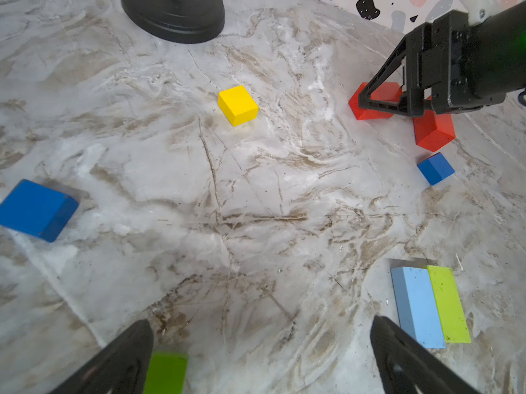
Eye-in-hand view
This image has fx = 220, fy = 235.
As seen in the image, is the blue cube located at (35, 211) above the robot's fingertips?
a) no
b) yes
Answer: b
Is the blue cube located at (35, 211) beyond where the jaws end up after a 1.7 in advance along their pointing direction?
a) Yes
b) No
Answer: a
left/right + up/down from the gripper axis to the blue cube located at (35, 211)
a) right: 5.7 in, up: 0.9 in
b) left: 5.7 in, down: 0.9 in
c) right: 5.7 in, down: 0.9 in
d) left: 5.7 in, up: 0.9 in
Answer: d
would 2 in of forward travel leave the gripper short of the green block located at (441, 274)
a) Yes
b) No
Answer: a
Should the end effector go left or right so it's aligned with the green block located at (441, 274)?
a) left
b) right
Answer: b
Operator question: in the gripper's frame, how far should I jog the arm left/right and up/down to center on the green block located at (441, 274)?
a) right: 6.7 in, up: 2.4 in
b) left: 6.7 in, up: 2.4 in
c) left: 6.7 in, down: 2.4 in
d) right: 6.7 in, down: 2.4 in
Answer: d
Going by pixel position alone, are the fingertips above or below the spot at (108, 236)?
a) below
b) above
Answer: a
